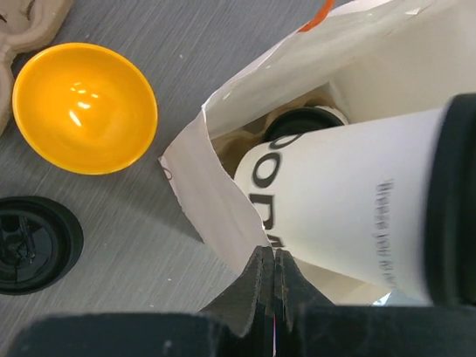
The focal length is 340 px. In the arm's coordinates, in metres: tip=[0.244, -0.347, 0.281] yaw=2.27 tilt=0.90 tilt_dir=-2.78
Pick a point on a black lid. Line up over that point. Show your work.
Black lid: at (41, 236)
Where the gripper would land: (186, 217)
Gap right in the picture ≈ -0.132 m
Gap up in the picture ≈ -0.011 m
Picture right, in the arm's axes = (cos(yaw), sin(yaw)) = (cos(2.27), sin(2.27)) = (-0.644, 0.765)
Picture up, in the arm's axes = (-sin(yaw), cos(yaw)) = (-0.765, -0.644)
Move = gap right · picture right + gap up · picture up = -0.132 · (-0.644, 0.765) + (-0.011) · (-0.765, -0.644) = (0.093, -0.094) m
New position = tip + move = (0.244, -0.347) + (0.093, -0.094) = (0.337, -0.441) m
Length of the move = √(0.093² + (-0.094)²) = 0.132 m
Lined up already (within 0.02 m)? 0.132 ≥ 0.02, so no
